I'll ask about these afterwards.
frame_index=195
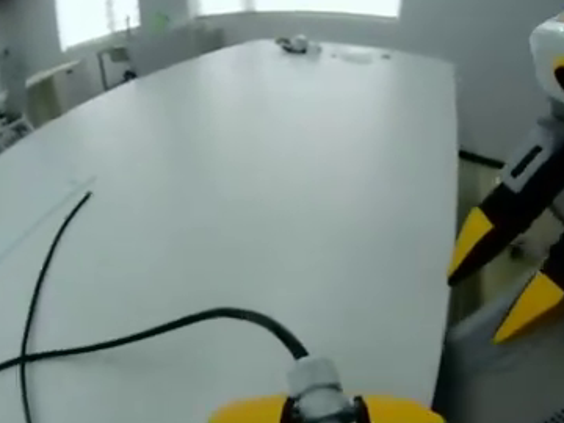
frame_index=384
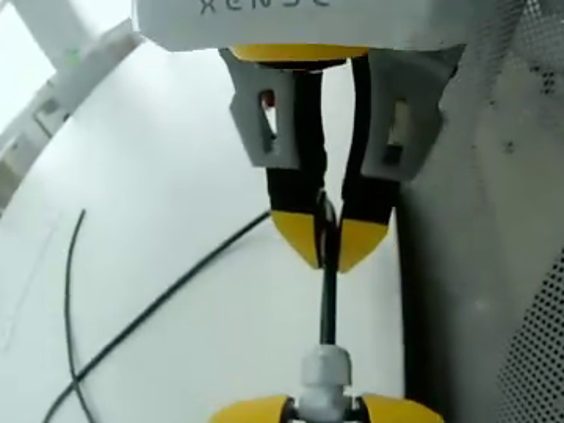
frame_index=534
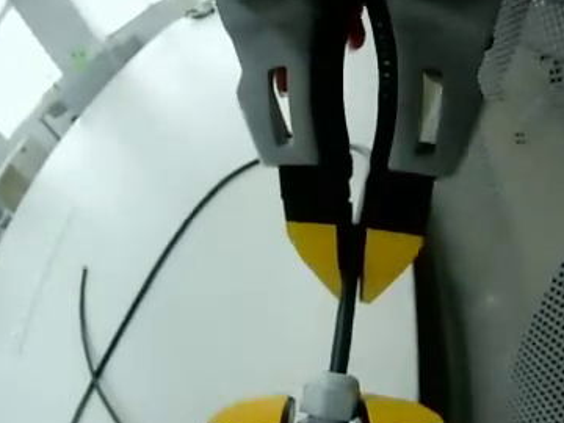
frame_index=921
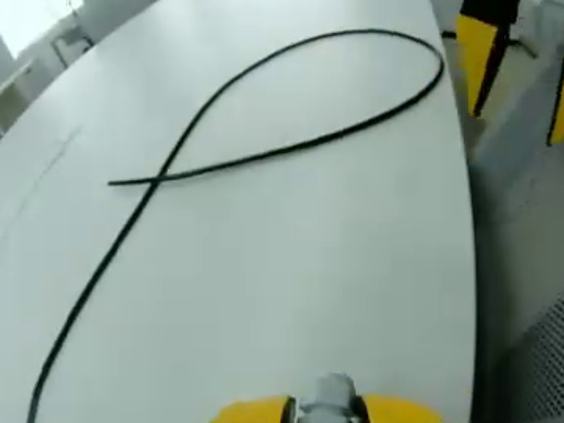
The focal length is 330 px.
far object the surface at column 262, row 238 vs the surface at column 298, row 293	The surface at column 262, row 238
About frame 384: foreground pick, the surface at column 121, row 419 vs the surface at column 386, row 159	The surface at column 386, row 159
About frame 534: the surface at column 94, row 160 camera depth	0.661 m
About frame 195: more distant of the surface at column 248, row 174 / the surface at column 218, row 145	The surface at column 218, row 145
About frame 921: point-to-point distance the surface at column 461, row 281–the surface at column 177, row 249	0.207 m
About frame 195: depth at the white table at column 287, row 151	0.549 m
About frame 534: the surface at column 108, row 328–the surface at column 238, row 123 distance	0.303 m
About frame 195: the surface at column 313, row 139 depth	0.582 m
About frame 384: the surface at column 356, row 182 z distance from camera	0.126 m
